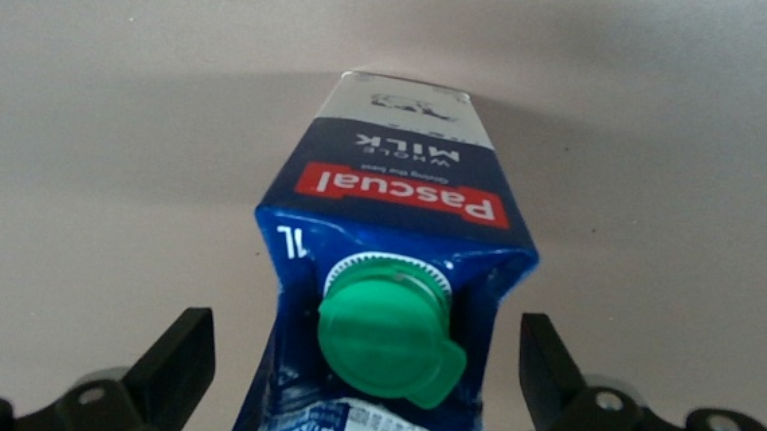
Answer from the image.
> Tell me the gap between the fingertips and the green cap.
5.0 centimeters
